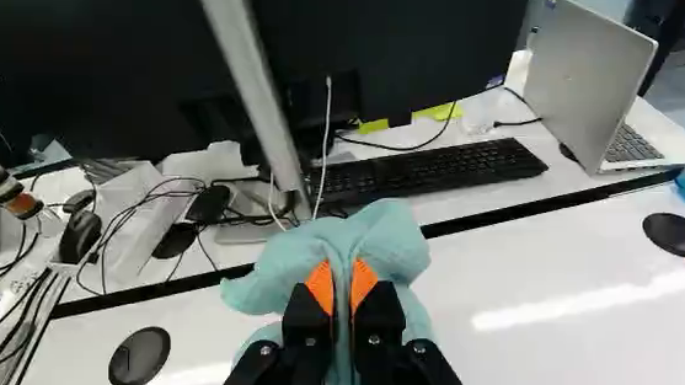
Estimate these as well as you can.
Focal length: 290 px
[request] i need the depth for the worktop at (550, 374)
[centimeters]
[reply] 33.6 centimeters.
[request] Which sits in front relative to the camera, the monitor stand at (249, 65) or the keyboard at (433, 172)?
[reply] The monitor stand.
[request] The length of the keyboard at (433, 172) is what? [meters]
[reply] 0.398 meters.
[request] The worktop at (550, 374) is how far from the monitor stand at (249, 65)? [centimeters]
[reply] 48.5 centimeters.
